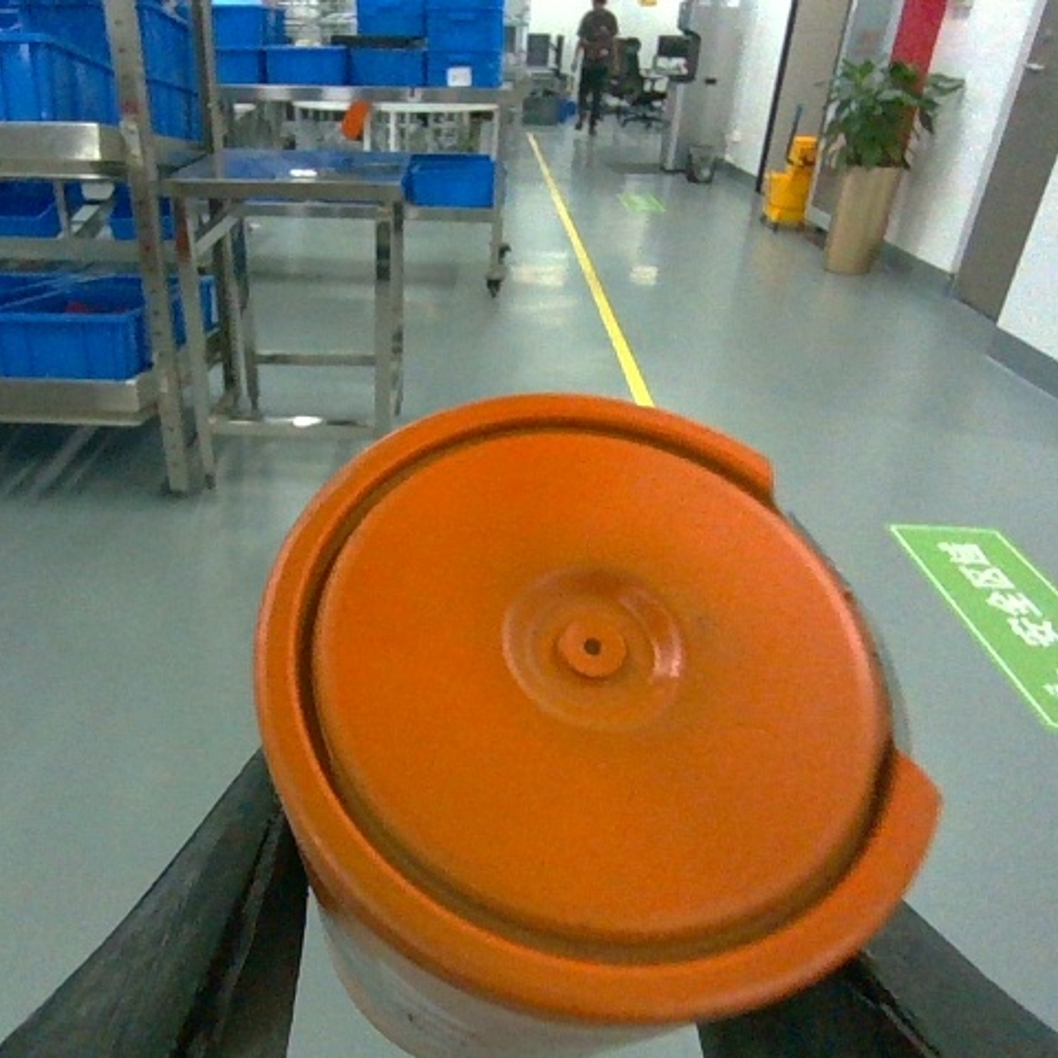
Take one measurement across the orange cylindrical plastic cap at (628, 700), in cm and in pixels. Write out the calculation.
True span ~ 4.5 cm
Edge pixels: (288, 815), (860, 622)
Span in pixels = sqrt((860 - 288)**2 + (815 - 622)**2) = 604 px
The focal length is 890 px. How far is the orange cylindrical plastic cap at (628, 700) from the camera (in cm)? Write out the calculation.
Depth = focal length * true span / span in pixels = 890 * 4.5 / 604 = 6.6 cm
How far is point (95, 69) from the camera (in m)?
1.907
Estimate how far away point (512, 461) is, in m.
0.070
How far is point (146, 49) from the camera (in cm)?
210.2
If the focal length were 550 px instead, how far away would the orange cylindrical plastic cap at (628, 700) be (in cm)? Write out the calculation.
Depth = focal length * true span / span in pixels = 550 * 4.5 / 604 = 4.1 cm
